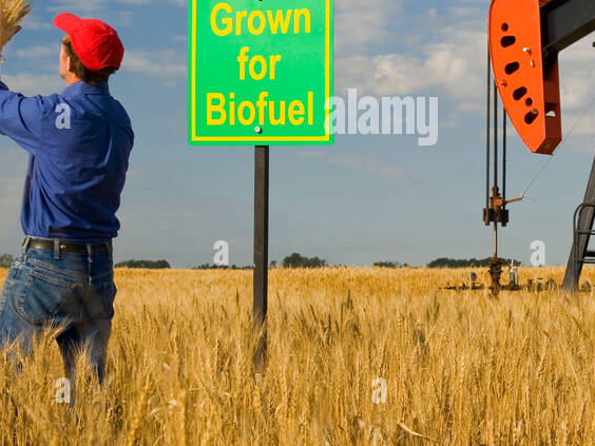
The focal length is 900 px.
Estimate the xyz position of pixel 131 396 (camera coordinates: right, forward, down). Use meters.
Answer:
(-0.68, 3.85, 0.71)

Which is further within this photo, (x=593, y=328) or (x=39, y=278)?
(x=593, y=328)

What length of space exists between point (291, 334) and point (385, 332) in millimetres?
685

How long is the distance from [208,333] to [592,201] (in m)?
7.87

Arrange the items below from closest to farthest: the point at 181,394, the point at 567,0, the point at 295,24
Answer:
the point at 181,394 → the point at 295,24 → the point at 567,0

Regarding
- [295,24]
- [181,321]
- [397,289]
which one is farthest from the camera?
[397,289]

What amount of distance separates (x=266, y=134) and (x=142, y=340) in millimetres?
1542

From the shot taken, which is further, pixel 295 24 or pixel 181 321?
pixel 181 321

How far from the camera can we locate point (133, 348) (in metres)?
5.79

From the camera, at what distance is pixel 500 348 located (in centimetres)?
495

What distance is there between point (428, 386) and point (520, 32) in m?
9.82

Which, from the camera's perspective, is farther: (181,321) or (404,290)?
(404,290)

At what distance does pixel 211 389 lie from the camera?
8.81 ft

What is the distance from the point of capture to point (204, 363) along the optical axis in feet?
11.4

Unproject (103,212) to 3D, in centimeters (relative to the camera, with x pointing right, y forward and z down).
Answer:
(-97, 470, -6)

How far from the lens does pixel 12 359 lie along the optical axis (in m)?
3.64

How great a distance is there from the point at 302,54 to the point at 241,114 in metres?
0.55

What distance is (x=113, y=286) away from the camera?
4.90 meters

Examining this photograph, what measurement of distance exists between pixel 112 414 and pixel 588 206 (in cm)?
956

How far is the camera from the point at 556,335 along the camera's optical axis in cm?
551

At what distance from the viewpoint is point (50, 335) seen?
12.1ft

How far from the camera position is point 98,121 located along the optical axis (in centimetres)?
462

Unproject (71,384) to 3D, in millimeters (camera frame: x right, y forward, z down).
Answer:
(-973, 4077, 694)
